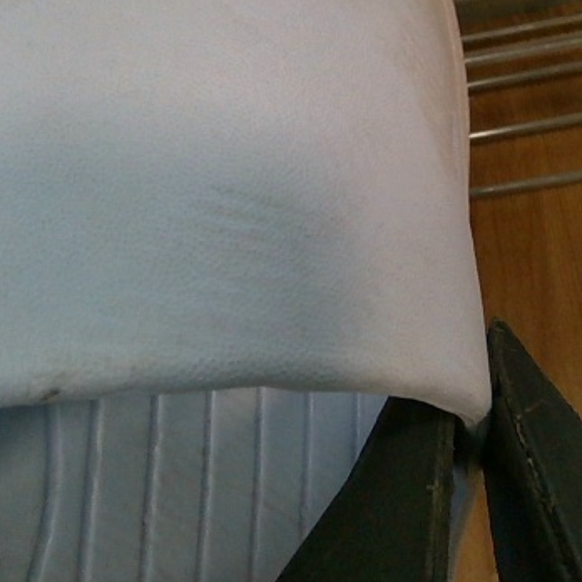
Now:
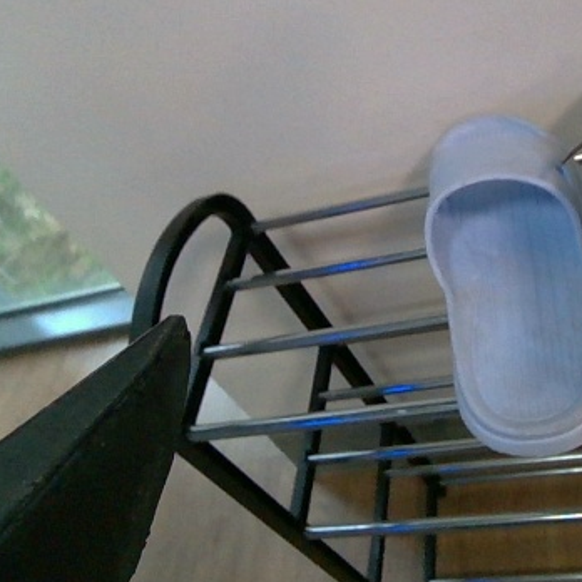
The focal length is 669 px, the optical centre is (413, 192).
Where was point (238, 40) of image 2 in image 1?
out of view
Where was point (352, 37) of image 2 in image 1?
out of view
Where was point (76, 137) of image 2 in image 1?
out of view
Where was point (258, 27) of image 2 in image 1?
out of view
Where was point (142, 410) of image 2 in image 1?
on the gripper
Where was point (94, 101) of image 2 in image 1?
out of view
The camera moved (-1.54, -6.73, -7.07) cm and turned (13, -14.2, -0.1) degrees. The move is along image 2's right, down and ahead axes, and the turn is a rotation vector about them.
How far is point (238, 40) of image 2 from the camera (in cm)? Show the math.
Same point in image 1: out of view, so can't triangulate
Estimated depth ≈ 45.4 cm
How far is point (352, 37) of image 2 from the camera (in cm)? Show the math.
Same point in image 1: out of view, so can't triangulate
Estimated depth ≈ 45.0 cm
